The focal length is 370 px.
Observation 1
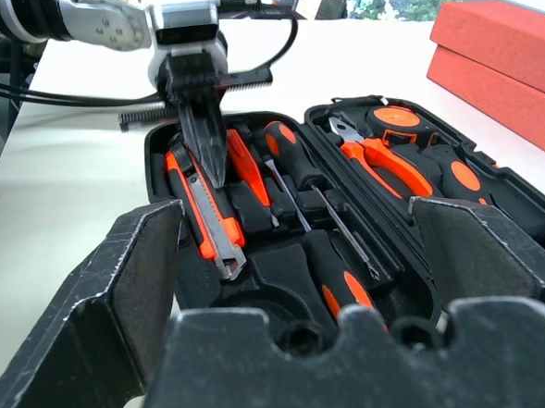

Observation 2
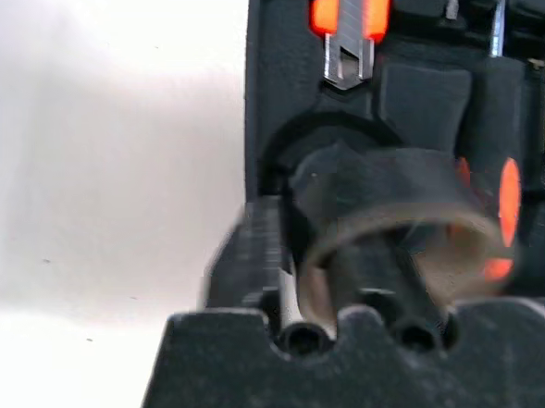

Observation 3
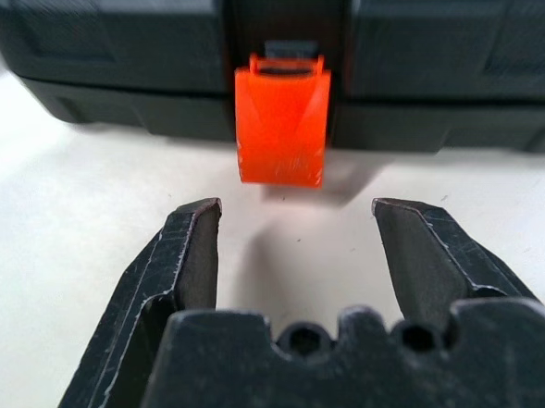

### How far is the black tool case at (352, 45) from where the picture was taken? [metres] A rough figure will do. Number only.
0.09

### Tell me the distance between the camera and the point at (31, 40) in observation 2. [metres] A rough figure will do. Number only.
0.14

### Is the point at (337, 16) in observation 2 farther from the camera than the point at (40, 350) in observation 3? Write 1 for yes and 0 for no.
1

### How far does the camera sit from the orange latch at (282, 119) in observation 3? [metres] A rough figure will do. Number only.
0.10

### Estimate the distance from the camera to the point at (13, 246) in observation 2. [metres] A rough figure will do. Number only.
0.14

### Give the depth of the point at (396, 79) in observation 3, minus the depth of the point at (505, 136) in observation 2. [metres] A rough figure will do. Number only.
-0.04

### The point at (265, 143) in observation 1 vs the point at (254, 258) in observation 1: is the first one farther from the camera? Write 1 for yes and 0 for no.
1

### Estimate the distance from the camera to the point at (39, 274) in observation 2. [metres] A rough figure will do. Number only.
0.14

